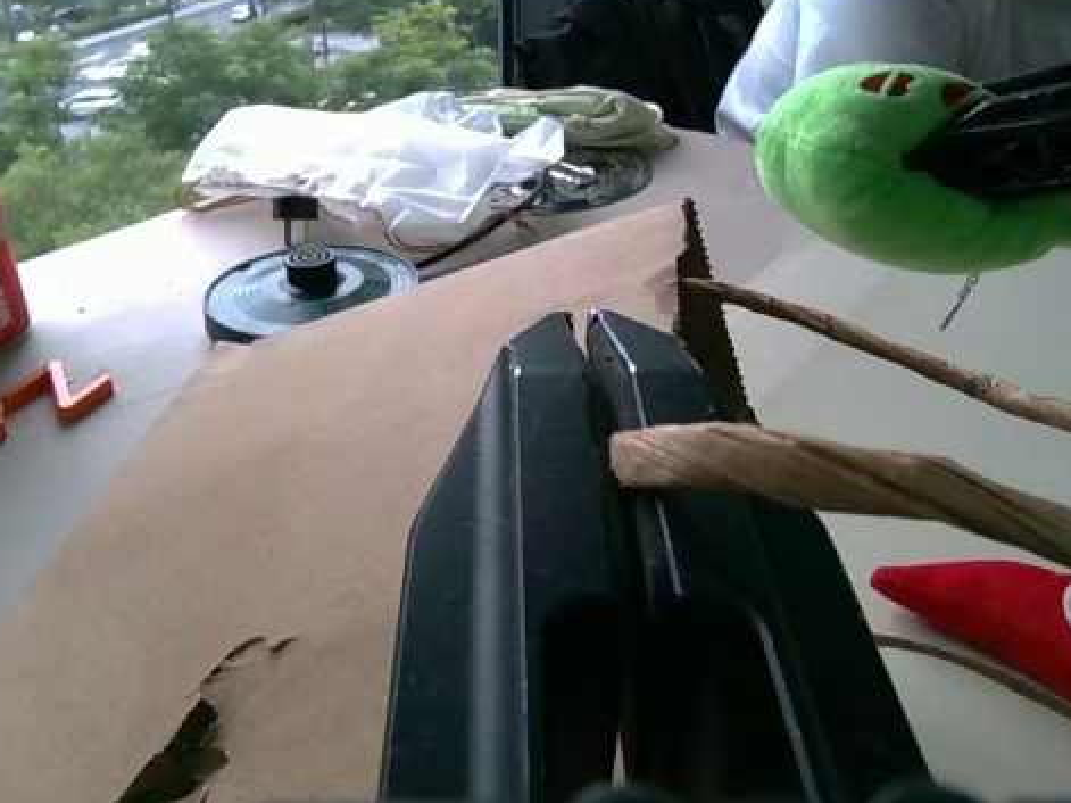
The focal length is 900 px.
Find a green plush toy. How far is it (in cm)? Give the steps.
Position in the image: (835, 142)
Opposite edges: (813, 78), (1003, 267)
Size in the image = √((1003 − 813)² + (267 − 78)²) = 268 px
Real size ≈ 7.3 cm
Distance from the camera = focal length × real size / size in the image = 900 × 7.3 / 268 = 24.5 cm
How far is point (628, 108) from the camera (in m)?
0.726
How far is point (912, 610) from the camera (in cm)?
28.8
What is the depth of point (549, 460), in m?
0.065
